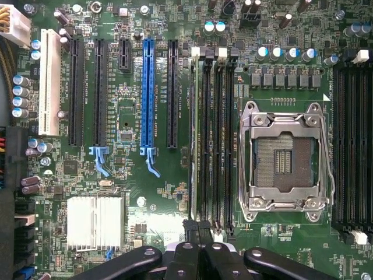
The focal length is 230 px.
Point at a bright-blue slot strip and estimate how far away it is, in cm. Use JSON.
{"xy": [148, 93], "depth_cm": 19.4}
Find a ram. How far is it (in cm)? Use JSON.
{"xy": [196, 140], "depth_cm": 19.3}
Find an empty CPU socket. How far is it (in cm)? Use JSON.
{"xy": [285, 160], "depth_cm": 19.7}
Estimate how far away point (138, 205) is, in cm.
19.8
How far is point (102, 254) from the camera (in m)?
0.197
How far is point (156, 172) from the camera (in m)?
0.189
